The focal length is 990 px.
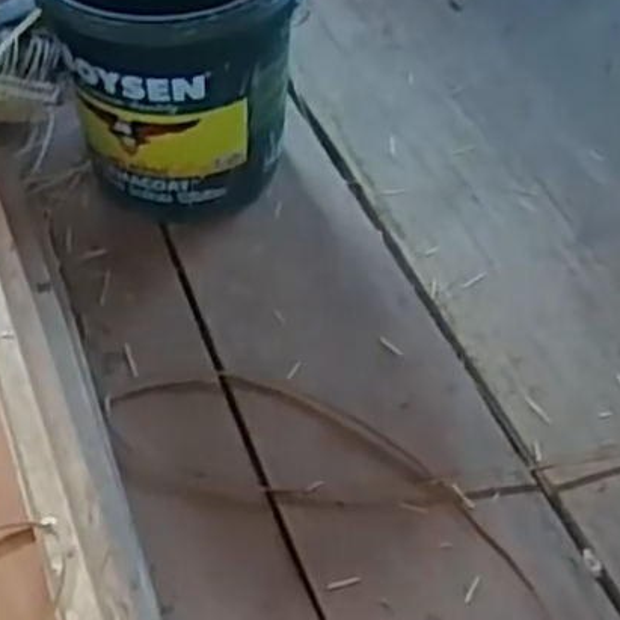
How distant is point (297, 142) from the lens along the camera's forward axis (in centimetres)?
139.2

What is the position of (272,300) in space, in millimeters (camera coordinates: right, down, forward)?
(-46, -11, 1197)

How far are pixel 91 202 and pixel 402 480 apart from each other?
1.887 feet

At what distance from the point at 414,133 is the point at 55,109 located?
0.528 meters

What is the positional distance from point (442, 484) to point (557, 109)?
0.612m

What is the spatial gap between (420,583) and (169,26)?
2.063ft

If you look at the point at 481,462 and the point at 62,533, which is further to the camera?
the point at 481,462

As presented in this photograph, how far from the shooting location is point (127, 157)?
121.0cm

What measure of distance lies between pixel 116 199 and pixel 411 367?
1.537 feet

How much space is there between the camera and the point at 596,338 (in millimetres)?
1157

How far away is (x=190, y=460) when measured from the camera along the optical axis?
1.062 metres

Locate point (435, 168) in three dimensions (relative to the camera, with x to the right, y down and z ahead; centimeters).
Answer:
(17.2, -19.5, 136.7)

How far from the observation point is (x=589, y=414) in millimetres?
1095

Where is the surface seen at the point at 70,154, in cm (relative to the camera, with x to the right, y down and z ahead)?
(-34.6, -22.4, 140.4)

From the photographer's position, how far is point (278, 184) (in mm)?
1336

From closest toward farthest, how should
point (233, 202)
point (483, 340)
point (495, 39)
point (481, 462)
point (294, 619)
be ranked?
point (294, 619) < point (481, 462) < point (483, 340) < point (233, 202) < point (495, 39)

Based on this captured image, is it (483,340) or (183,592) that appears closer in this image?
(183,592)

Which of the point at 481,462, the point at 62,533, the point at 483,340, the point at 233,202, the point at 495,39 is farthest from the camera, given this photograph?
the point at 495,39

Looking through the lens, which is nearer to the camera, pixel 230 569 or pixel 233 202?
pixel 230 569

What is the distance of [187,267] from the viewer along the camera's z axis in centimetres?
124.3

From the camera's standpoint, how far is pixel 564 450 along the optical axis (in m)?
1.061

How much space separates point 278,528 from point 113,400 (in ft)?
0.806

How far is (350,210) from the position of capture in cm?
130.9
